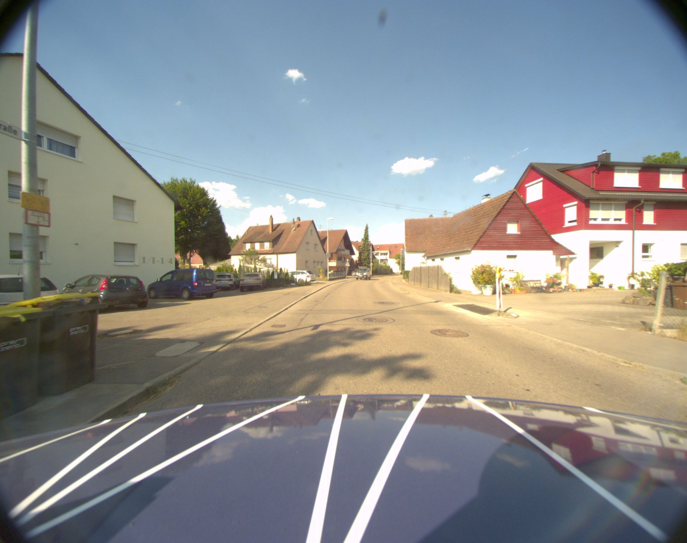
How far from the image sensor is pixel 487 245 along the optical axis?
53.5 ft

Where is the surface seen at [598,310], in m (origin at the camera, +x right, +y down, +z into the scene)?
(11.19, 1.59, 10.65)

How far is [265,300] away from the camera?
12483mm

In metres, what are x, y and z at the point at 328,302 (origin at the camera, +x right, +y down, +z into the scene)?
(-0.85, 1.47, 12.62)

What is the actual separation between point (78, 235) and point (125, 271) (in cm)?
274

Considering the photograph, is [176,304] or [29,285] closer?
[29,285]

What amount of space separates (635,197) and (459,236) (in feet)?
37.7

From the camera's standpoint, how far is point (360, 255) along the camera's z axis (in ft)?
202

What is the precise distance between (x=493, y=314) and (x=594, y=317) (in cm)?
349

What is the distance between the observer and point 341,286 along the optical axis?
948 inches

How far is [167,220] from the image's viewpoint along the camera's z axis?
16676mm

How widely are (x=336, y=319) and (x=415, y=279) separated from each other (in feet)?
52.8

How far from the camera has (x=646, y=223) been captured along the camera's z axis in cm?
1719

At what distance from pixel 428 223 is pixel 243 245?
31.1 meters

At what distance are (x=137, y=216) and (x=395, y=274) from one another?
231 ft

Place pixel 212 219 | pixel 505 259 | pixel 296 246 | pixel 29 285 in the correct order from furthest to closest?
1. pixel 212 219
2. pixel 296 246
3. pixel 505 259
4. pixel 29 285

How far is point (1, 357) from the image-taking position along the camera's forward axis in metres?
2.35

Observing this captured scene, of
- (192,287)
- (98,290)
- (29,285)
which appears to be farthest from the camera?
(192,287)

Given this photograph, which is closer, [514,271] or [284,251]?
[514,271]

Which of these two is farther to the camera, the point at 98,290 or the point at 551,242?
the point at 551,242

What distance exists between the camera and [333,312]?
9.76 m

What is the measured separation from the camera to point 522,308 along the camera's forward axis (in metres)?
11.2

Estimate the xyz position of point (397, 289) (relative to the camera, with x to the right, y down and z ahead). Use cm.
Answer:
(482, 140, 2204)
